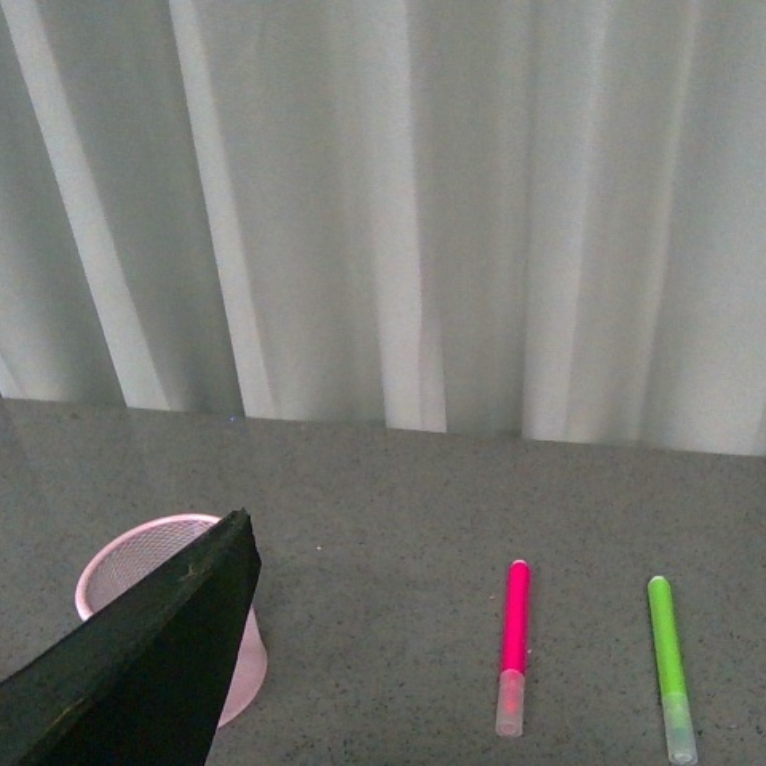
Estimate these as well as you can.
A crop window is centered on the green marker at (680, 734). To re-center it on the pink pen at (516, 599), which way should it slide, left or right? Format: JSON
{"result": "left"}
With image rows numbered from the top starting at zero, is the row number of the green marker at (680, 734) larger than that of the pink pen at (516, 599)? Format: JSON
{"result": "yes"}
If you walked around to the far side and faced the camera, would the pink pen at (516, 599) be on your right or left relative to the green marker at (680, 734)? Format: JSON
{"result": "right"}
